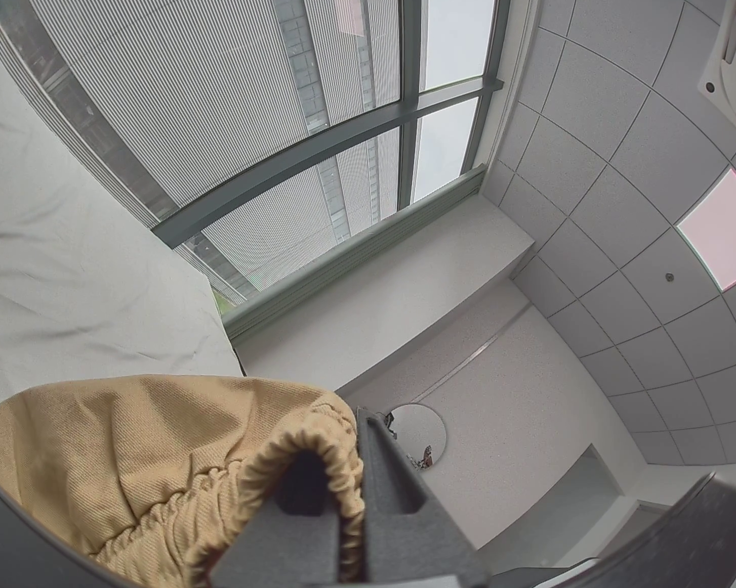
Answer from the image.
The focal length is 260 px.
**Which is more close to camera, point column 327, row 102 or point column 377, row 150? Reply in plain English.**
point column 327, row 102

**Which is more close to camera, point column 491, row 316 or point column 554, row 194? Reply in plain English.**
point column 554, row 194

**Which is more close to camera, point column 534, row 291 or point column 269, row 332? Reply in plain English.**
point column 269, row 332

